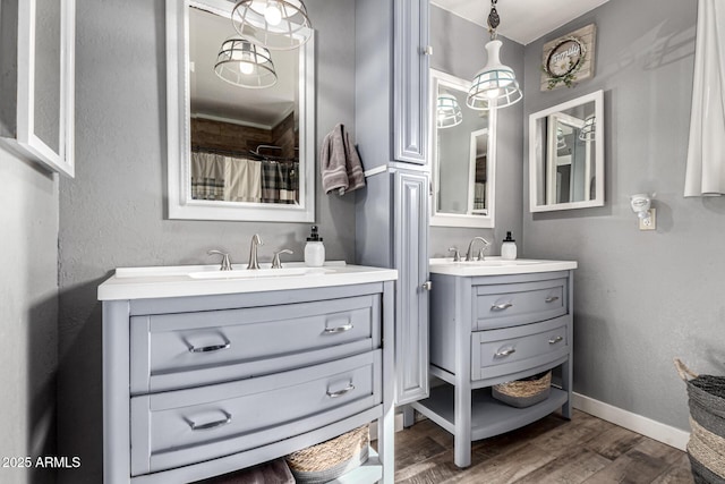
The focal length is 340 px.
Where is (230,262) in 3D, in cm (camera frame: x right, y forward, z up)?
(-57, 146, -9)

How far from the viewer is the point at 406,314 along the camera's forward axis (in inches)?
63.1

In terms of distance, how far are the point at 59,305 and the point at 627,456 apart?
253 centimetres

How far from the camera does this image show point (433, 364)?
175 centimetres

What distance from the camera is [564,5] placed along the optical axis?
210cm

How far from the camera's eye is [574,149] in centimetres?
217

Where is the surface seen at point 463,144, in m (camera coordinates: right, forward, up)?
(0.66, 2.19, 0.64)

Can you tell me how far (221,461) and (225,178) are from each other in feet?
3.51

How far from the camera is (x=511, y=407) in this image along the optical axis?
5.91ft

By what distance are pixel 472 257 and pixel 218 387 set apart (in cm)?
172

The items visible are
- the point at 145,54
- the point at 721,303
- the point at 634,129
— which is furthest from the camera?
the point at 634,129

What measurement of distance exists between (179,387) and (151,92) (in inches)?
44.9

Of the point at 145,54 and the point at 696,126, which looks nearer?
the point at 145,54

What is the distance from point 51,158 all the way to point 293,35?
3.83 ft

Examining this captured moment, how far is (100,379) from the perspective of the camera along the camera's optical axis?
4.11 ft

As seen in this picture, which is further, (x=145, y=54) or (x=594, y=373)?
(x=594, y=373)

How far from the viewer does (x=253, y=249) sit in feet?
4.70

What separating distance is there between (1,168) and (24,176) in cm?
17

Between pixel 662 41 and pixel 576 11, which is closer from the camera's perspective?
pixel 662 41

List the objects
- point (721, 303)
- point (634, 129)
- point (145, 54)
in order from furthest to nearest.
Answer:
1. point (634, 129)
2. point (721, 303)
3. point (145, 54)

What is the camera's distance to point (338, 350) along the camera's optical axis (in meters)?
1.12

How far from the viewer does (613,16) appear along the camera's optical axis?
6.63 ft

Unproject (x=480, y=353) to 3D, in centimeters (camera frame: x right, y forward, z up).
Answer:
(55, 157, -52)
